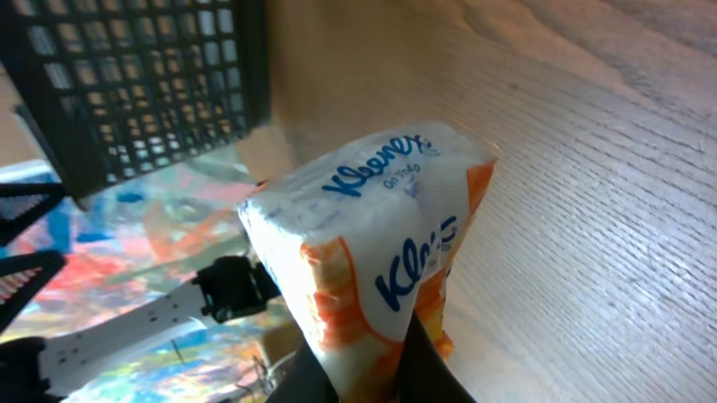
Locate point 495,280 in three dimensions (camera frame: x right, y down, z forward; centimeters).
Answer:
(9.3, 5.3, 23.9)

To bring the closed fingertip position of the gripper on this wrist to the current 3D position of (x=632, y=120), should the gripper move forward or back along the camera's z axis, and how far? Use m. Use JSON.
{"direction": "forward", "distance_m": 0.049}

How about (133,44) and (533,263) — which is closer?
(533,263)

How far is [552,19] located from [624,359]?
0.166 metres

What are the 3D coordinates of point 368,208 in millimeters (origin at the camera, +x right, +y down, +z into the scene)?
(2, 2, 67)

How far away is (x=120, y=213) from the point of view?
1.277m

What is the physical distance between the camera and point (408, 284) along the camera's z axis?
0.068 metres

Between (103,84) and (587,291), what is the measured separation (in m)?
0.475

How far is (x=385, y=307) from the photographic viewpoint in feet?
0.216

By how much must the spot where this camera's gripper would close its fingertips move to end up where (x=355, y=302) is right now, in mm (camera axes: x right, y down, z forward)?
(0, -17, -32)

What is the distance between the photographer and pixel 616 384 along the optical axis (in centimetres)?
18.5

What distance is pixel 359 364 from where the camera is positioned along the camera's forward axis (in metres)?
0.065

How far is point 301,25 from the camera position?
373 mm

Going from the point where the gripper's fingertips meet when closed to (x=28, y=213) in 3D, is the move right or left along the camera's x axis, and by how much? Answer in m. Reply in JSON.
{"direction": "left", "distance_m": 0.291}

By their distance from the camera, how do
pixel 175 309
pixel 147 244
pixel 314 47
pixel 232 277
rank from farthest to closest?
pixel 147 244 > pixel 232 277 > pixel 175 309 > pixel 314 47

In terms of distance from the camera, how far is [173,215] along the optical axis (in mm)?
1354

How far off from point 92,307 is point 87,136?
3.665 feet

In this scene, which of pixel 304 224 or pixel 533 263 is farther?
pixel 533 263

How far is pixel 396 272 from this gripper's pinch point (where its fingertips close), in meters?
0.036

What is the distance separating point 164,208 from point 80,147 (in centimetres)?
101.1

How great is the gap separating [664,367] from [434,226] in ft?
0.547

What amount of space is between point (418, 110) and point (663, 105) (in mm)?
143

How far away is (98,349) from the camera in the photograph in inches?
18.14

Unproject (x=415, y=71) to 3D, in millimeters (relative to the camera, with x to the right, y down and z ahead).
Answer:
(40, -87, 246)

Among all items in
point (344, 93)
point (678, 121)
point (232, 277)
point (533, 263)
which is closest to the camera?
point (678, 121)

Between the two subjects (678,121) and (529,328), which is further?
(529,328)

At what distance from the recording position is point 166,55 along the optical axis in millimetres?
412
